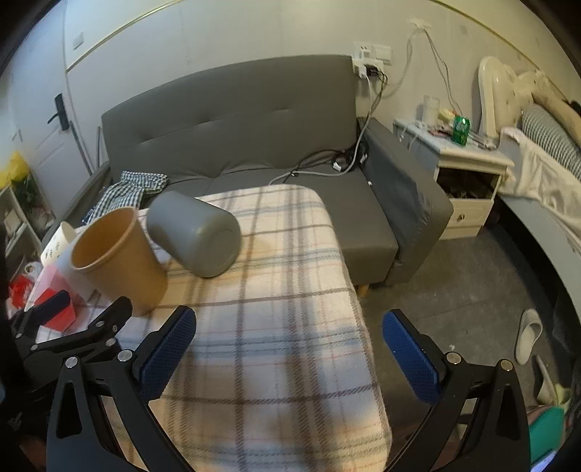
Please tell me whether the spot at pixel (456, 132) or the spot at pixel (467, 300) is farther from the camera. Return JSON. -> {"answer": "spot at pixel (467, 300)"}
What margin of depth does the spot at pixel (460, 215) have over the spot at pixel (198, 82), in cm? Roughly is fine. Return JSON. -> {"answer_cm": 15}
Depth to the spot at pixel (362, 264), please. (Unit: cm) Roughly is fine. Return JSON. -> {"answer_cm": 57}
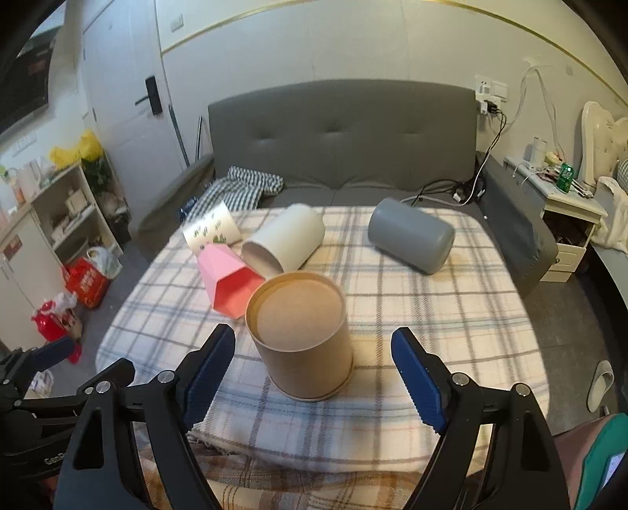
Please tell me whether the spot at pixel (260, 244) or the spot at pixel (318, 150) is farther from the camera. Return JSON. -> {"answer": "spot at pixel (318, 150)"}
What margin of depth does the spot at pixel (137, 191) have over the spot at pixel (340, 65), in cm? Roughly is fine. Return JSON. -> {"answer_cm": 68}
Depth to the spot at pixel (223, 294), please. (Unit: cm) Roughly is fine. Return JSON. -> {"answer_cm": 24}
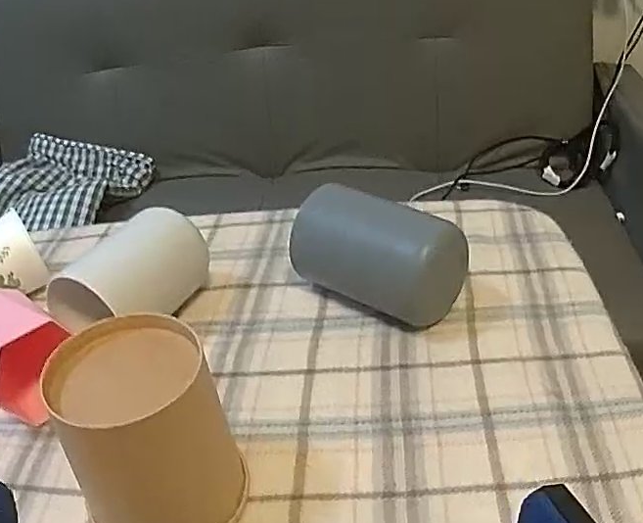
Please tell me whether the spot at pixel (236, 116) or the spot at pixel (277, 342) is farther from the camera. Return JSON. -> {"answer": "spot at pixel (236, 116)"}
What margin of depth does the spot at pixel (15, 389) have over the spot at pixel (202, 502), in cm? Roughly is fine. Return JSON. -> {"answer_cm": 6}
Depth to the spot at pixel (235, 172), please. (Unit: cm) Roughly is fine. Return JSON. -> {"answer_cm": 108}
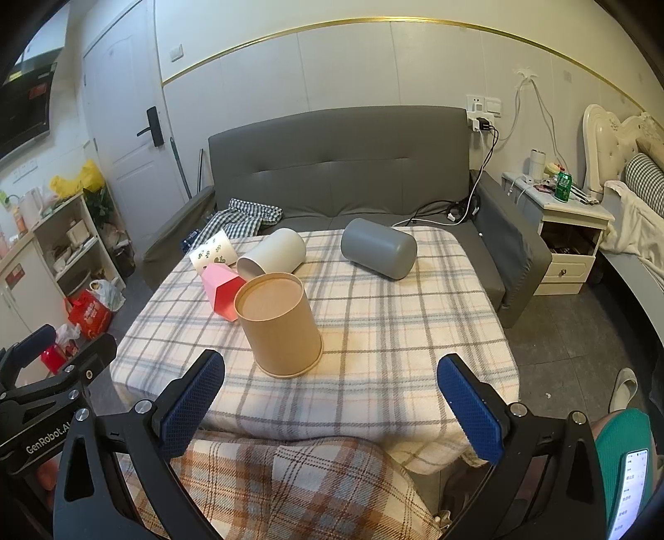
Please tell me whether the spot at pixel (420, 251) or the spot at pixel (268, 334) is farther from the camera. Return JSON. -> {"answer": "spot at pixel (420, 251)"}
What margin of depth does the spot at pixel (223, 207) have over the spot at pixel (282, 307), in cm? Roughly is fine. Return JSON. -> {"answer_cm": 89}
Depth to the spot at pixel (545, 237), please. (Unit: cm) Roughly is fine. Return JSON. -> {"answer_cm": 85}
